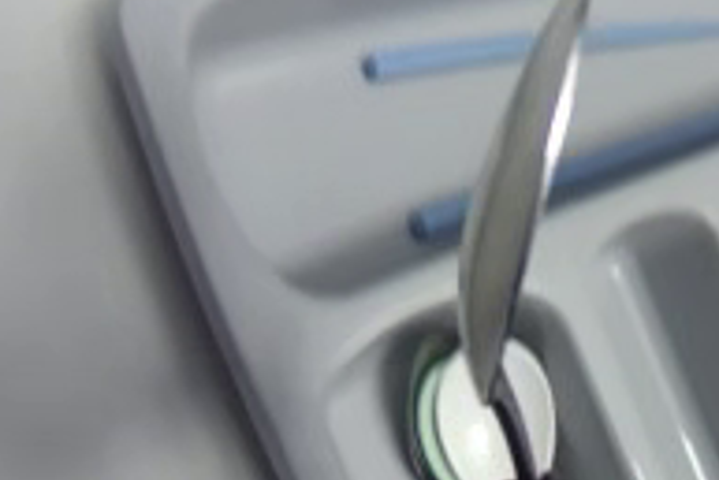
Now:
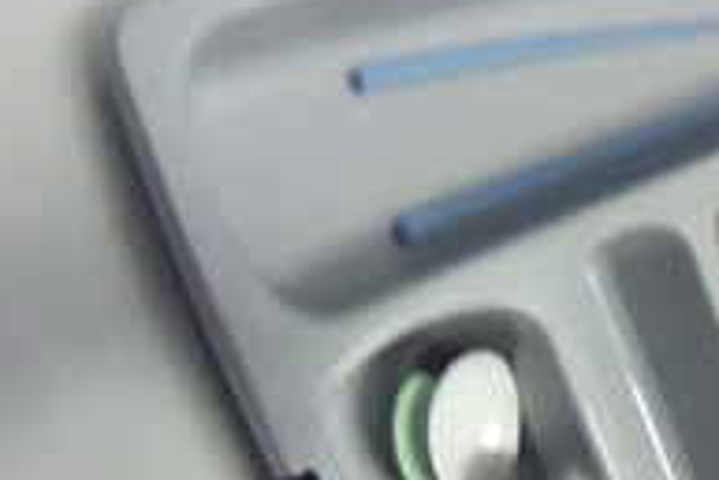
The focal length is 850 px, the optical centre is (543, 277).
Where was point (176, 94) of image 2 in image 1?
[179, 68]
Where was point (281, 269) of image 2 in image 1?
[288, 256]
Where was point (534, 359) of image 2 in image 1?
[556, 349]
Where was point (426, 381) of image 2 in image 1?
[441, 373]
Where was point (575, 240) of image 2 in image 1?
[594, 223]
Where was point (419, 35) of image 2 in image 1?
[436, 27]
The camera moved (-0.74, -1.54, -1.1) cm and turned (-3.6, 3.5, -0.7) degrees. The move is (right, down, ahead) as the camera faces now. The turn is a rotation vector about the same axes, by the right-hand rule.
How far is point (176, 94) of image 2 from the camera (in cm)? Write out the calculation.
Match in image 1: (179, 68)
Lens distortion: too large to triangulate
Depth by eye ≈ 16.1 cm
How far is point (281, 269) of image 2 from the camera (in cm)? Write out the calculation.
Match in image 1: (288, 256)
Lens distortion: too large to triangulate
Depth by eye ≈ 20.1 cm
